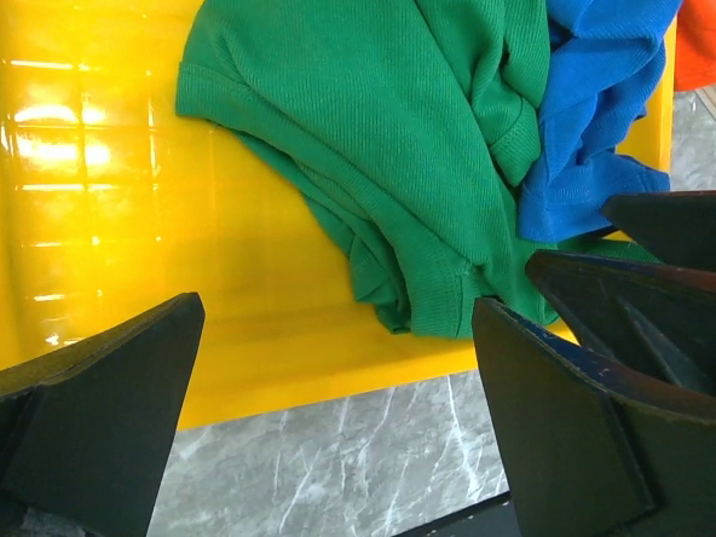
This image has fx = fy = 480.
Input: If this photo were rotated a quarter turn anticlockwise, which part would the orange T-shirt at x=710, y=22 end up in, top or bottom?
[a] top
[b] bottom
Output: [a]
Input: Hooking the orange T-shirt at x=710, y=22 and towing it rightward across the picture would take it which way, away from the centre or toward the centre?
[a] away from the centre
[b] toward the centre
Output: [a]
